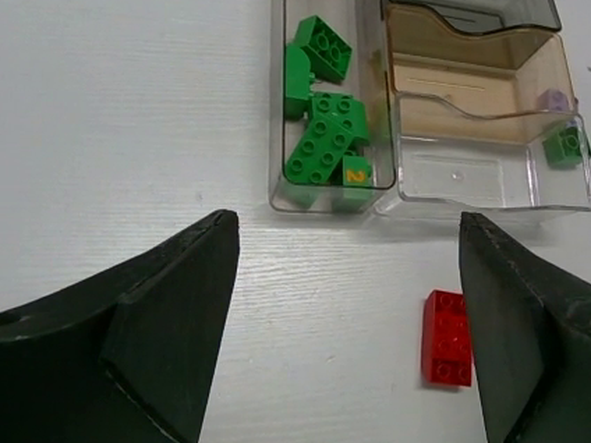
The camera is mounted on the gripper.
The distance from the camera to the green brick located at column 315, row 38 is 431 mm.
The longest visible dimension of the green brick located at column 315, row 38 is 54 mm.
